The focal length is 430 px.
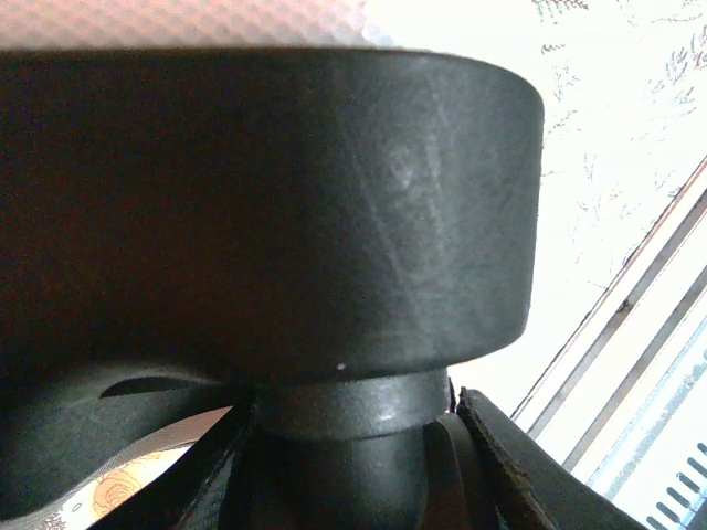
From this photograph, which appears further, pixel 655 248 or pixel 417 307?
pixel 655 248

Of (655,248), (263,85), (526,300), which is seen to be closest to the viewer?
(263,85)

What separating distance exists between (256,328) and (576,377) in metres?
0.253

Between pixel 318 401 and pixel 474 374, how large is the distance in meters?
0.202

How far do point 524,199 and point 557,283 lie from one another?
0.696 ft

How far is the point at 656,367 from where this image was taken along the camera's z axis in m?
0.263

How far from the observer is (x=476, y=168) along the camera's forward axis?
6.4 centimetres

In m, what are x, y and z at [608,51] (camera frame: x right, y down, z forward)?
(0.160, -0.134, 0.268)

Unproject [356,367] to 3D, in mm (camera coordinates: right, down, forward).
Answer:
(0, 15, 63)

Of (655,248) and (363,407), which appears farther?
(655,248)

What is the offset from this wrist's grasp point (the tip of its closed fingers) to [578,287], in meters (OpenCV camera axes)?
(0.135, -0.019, 0.166)

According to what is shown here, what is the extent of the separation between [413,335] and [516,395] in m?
0.222

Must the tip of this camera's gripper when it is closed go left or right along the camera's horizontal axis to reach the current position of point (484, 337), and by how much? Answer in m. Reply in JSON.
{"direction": "right", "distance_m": 0.019}

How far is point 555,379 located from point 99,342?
0.257 metres

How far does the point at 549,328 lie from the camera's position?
259 millimetres

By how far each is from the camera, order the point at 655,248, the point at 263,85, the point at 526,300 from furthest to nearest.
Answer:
the point at 655,248, the point at 526,300, the point at 263,85

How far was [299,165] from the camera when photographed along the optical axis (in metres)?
0.057

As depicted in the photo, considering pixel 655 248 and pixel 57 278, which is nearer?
pixel 57 278

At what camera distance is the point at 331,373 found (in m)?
0.063

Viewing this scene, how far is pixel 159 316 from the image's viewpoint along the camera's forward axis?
0.062 meters

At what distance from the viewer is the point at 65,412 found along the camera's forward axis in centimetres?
7.5

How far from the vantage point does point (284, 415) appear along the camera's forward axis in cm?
7.3

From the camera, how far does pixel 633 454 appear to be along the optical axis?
0.849 ft

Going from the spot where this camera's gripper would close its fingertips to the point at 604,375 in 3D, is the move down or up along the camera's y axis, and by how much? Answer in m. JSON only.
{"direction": "down", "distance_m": 0.035}

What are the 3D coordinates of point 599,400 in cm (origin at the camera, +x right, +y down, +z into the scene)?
(14.9, 8.3, 25.9)

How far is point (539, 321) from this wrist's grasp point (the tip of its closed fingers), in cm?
19.6
